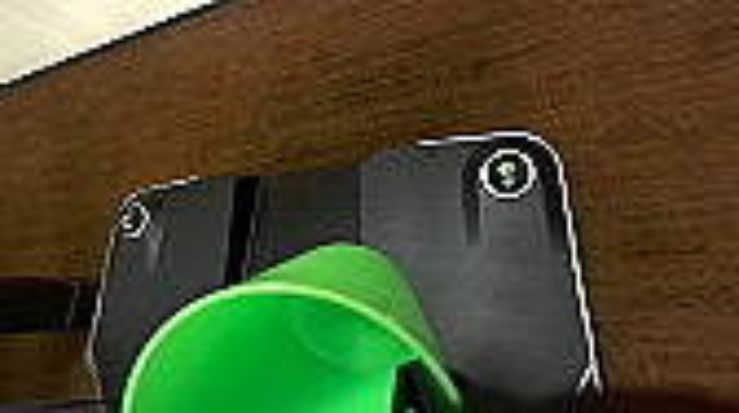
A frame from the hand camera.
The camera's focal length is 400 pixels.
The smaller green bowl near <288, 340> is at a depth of 0.17 m.
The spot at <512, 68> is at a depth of 0.73 m.
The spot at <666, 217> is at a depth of 0.61 m.
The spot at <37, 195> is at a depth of 1.11 m.
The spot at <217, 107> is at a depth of 0.95 m.
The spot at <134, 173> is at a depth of 1.00 m.
